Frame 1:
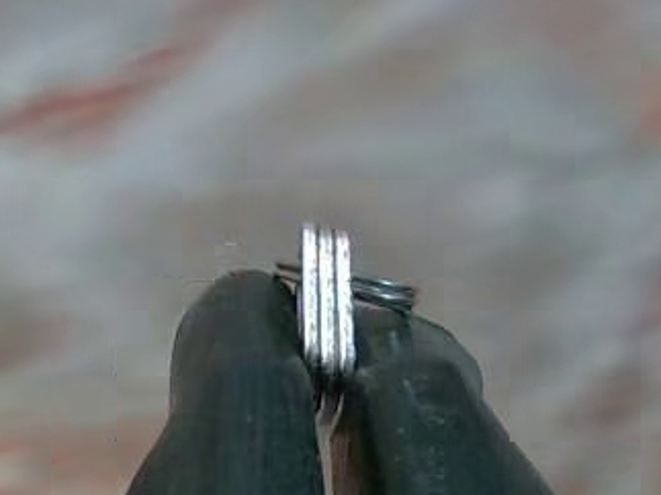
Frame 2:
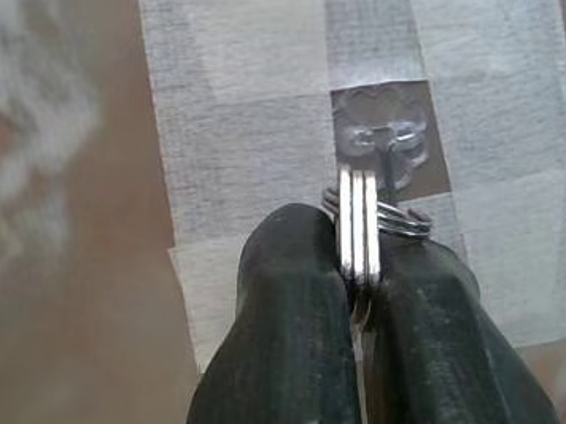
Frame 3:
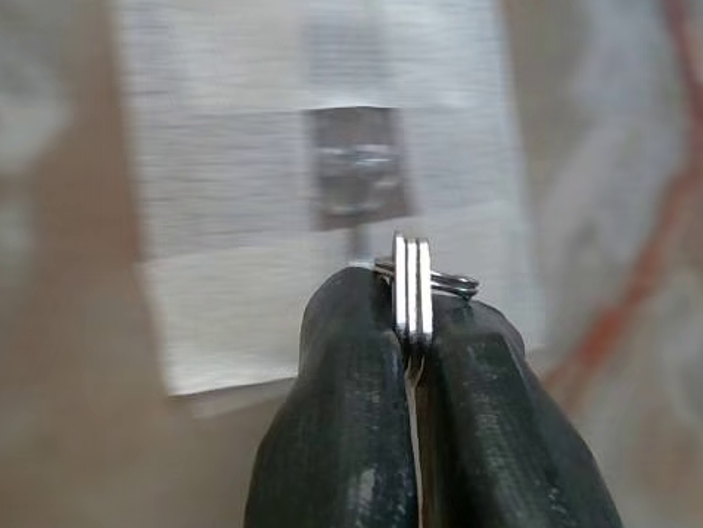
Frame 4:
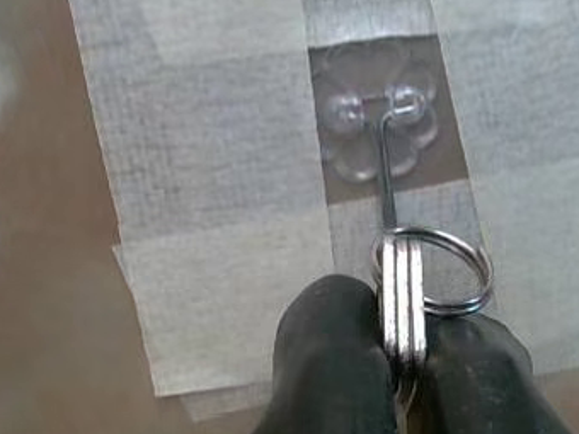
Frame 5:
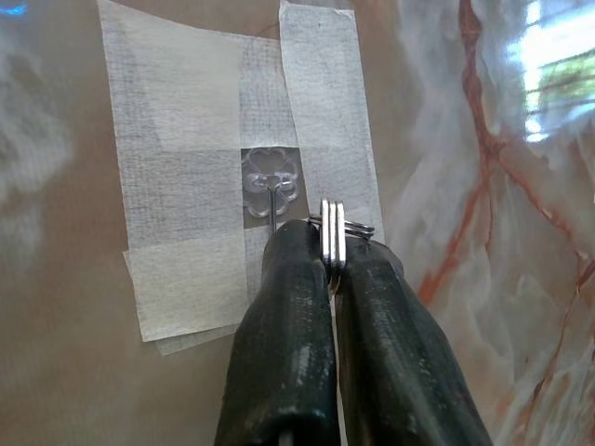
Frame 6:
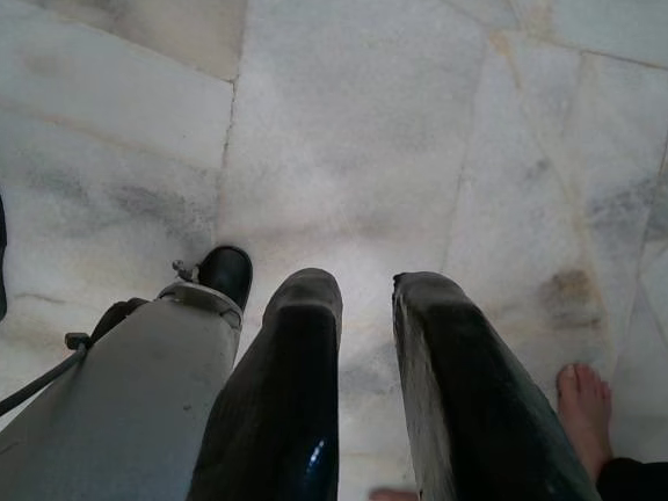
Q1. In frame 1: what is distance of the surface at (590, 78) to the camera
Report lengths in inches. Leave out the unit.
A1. 8.9

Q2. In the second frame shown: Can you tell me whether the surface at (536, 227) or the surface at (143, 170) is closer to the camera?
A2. surface at (143, 170)

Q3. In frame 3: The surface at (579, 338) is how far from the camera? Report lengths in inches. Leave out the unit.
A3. 6.9

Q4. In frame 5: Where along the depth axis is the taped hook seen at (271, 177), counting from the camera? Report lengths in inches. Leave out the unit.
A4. 5.0

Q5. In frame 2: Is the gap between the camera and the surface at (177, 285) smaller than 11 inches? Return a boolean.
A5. True

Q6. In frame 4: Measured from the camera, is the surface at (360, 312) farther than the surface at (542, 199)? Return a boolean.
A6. False

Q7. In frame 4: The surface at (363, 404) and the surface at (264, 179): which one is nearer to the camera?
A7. surface at (363, 404)

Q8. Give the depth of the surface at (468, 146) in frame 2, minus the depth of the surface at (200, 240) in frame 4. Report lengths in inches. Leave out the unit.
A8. 0.9

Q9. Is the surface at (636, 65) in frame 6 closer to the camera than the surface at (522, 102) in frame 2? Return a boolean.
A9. False

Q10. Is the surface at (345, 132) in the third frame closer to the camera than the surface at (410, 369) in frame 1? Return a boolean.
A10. False

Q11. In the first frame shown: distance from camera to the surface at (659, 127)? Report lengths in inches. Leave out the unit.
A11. 9.3

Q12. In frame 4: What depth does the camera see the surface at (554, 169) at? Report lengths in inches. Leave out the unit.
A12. 4.8

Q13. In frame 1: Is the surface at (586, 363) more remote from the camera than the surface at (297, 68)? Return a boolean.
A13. True

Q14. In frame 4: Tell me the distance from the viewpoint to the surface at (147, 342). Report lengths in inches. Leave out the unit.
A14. 4.8

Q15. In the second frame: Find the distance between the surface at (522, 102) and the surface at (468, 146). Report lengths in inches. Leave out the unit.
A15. 0.6

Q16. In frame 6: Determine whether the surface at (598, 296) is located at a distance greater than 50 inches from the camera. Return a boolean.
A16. False

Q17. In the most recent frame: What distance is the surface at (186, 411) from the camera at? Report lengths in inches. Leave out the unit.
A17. 6.7

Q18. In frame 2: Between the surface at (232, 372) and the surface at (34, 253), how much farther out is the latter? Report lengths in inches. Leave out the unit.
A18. 2.4

